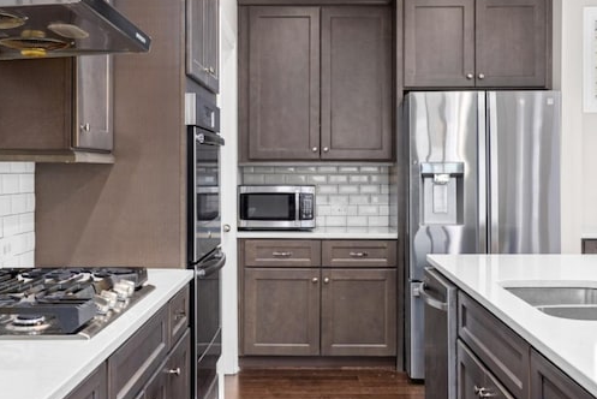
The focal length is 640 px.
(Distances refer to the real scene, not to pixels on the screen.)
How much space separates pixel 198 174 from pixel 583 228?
3.11m

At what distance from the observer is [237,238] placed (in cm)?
420

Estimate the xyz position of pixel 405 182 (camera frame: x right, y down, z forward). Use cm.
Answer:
(68, -11, 405)

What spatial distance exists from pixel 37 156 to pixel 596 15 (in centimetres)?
400

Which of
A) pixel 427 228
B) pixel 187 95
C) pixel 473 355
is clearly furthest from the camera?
pixel 427 228

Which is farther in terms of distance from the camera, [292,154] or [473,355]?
[292,154]

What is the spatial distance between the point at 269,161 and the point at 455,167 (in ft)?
4.20

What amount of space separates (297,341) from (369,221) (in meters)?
1.06

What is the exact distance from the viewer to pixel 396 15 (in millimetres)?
4207

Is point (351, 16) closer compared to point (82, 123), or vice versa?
point (82, 123)

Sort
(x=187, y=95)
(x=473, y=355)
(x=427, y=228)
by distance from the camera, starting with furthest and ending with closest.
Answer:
(x=427, y=228) → (x=187, y=95) → (x=473, y=355)

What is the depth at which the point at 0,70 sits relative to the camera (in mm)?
2165

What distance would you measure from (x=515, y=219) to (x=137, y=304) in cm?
278

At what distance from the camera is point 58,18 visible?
1691 mm

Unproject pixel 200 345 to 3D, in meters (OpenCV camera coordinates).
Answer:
(-0.41, 0.60, 2.65)

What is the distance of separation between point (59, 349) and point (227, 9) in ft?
9.35

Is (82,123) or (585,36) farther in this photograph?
(585,36)

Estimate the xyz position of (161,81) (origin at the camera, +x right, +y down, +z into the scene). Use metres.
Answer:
(-0.54, -0.47, 2.51)

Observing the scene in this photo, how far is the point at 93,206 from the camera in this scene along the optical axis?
2.52m

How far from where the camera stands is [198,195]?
261 centimetres

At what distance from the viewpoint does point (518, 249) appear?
13.0 ft

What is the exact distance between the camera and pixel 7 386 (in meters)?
1.13

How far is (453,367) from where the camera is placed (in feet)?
7.95
